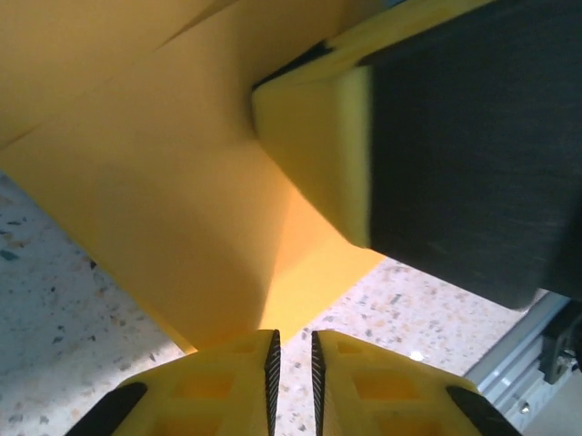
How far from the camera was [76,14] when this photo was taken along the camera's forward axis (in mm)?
64

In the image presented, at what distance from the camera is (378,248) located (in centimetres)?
6.9

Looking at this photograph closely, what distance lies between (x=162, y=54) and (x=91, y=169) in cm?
2.8

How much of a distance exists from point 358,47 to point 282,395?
118mm

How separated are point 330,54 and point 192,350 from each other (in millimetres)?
85

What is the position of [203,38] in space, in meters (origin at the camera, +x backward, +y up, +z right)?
(-0.076, 0.039, -0.019)

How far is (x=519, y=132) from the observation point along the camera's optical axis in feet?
0.154

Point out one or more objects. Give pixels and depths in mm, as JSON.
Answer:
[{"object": "sheet", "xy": [164, 182], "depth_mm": 82}]

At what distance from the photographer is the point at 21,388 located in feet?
0.264

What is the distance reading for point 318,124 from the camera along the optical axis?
6.1 cm

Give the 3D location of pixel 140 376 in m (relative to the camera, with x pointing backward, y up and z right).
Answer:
(-0.065, -0.030, -0.028)

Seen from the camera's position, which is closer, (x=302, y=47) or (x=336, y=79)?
(x=336, y=79)

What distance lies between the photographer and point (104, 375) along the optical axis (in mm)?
90

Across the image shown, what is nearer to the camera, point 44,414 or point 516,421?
point 44,414

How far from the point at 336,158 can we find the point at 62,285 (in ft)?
0.216

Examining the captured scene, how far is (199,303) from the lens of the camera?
0.097 m

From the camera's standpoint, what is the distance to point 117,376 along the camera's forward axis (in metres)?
0.092
